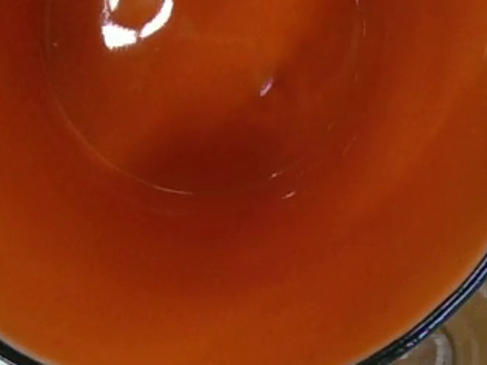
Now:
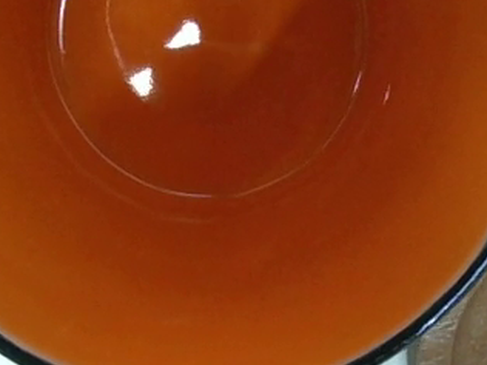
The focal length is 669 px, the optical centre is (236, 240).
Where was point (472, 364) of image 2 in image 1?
out of view
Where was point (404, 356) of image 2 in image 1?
out of view
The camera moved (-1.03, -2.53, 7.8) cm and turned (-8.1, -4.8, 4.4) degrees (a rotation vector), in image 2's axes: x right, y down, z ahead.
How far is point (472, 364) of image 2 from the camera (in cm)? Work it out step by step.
Same point in image 1: out of view, so can't triangulate
Estimated depth ≈ 18.5 cm
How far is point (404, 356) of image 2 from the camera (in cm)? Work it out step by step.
Same point in image 1: out of view, so can't triangulate
Estimated depth ≈ 19.4 cm
